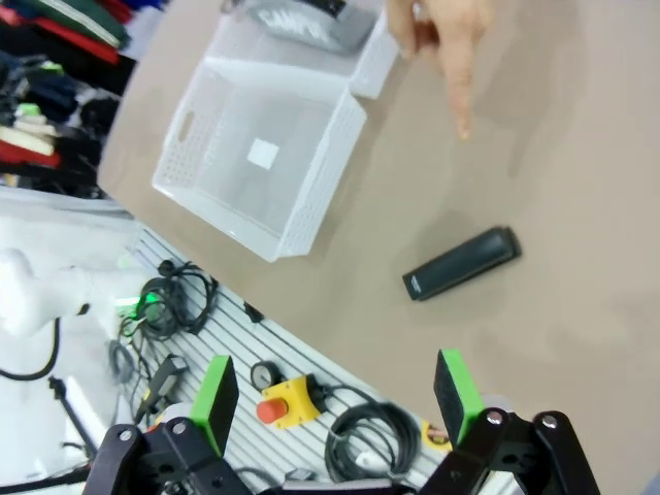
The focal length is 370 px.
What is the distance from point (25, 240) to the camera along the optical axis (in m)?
1.431

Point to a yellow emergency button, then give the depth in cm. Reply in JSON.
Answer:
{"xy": [281, 396], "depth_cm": 57.9}

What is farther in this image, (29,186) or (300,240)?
(29,186)

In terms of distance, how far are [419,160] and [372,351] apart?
0.729 ft

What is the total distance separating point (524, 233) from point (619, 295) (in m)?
0.119

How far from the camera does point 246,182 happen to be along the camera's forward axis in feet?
1.738

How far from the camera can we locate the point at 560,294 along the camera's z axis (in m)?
0.319

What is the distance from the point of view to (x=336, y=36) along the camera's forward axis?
16.60 inches

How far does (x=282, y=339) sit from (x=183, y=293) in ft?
0.964

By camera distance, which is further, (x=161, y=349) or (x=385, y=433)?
(x=161, y=349)

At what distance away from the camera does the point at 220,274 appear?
1.807ft

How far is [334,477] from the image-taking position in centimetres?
54.0

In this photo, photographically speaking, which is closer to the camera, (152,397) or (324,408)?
(324,408)

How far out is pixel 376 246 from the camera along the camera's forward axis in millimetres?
423

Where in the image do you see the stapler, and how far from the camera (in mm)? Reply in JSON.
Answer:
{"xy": [461, 263], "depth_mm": 326}

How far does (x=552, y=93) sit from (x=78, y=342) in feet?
7.822

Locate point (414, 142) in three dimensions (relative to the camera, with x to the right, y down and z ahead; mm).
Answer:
(95, -128, 406)

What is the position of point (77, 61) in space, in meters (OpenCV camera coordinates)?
(-1.160, -0.892, 1.273)

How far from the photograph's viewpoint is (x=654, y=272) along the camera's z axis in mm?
267
